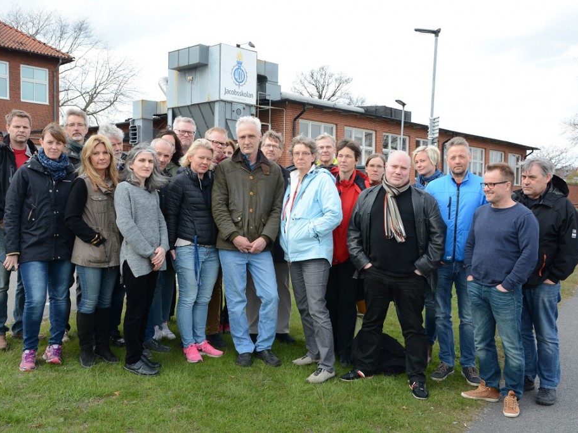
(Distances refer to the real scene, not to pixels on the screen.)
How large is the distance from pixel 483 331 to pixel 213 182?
283cm

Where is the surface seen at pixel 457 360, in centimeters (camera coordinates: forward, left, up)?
(544, -179, -153)

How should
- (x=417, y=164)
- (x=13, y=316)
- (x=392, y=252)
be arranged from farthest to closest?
(x=13, y=316), (x=417, y=164), (x=392, y=252)

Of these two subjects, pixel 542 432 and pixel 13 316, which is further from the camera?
pixel 13 316

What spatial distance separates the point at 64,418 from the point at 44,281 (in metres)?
1.39

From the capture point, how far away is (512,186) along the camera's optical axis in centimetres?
418

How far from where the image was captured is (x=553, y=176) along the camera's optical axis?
4.52m

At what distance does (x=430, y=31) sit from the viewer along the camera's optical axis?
1598cm

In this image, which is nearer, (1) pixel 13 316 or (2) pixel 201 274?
(2) pixel 201 274

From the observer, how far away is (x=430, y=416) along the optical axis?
13.3 feet

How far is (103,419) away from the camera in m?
3.79

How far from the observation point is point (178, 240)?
5.01 meters

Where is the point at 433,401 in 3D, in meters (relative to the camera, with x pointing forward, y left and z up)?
(4.33, -1.22, -1.57)

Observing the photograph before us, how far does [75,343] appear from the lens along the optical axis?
5403 millimetres

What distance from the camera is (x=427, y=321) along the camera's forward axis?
16.7ft

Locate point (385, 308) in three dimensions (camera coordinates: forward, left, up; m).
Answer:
(4.66, -0.88, -0.84)

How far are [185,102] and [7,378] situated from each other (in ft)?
58.1

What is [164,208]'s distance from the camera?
4964mm

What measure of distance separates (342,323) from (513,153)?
3534 centimetres

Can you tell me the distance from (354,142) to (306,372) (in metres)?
2.43

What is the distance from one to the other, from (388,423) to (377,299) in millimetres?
1099

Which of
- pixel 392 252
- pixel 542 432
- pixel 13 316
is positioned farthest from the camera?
pixel 13 316
